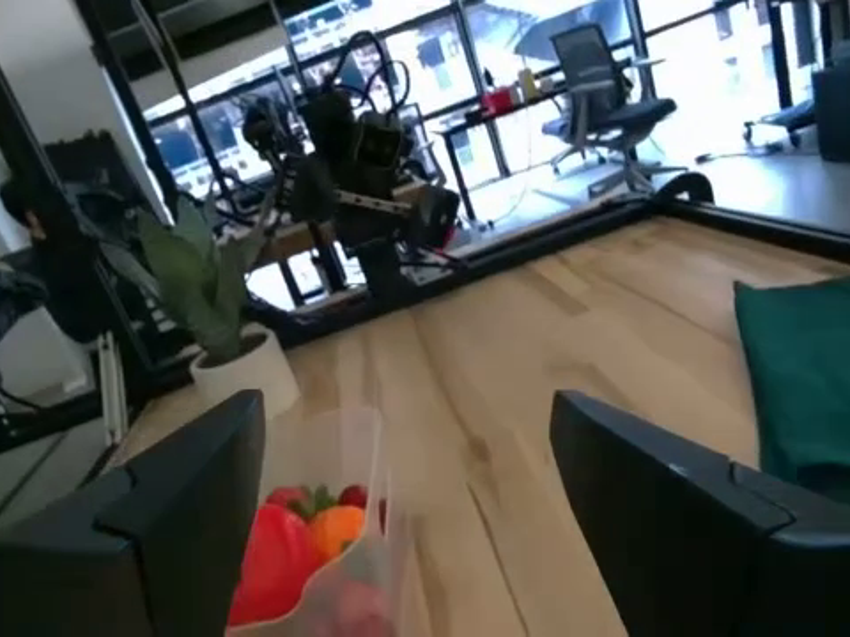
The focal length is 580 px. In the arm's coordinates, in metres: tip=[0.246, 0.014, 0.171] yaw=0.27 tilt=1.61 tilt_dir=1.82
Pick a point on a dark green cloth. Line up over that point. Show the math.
Dark green cloth: at (838, 335)
Where the gripper would land: below the picture
Offset right in the picture ~ 0.255 m
Offset up in the picture ~ 0.258 m
Picture right, in the arm's axes = (cos(yaw), sin(yaw)) = (cos(0.27), sin(0.27)) = (0.964, 0.267)
Picture up, in the arm's axes = (-sin(yaw), cos(yaw)) = (-0.267, 0.964)
Move = offset right * picture right + offset up * picture up = 0.255 * (0.964, 0.267) + 0.258 * (-0.267, 0.964) = (0.177, 0.317) m
Target = tip + move = (0.246, 0.014) + (0.177, 0.317) = (0.423, 0.331) m
Distance to move = sqrt(0.177**2 + 0.317**2) = 0.363 m
Already lined up (within 0.02 m)? 0.363 >= 0.02, so no
